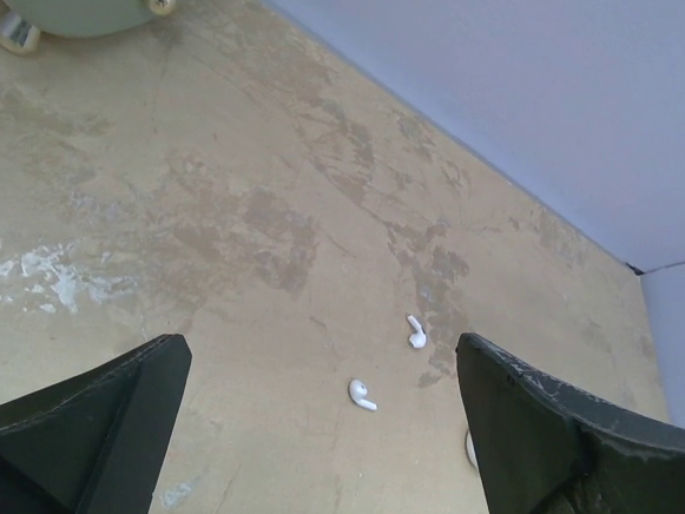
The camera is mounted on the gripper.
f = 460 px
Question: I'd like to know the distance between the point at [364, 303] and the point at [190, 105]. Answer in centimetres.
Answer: about 22.8 centimetres

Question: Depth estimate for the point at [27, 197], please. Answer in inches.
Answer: about 11.2 inches

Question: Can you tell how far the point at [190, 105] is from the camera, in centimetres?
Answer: about 38.2 centimetres

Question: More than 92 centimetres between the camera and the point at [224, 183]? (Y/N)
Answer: N

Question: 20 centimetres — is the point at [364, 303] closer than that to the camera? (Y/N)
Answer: N

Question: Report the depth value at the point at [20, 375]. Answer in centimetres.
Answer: about 25.3 centimetres

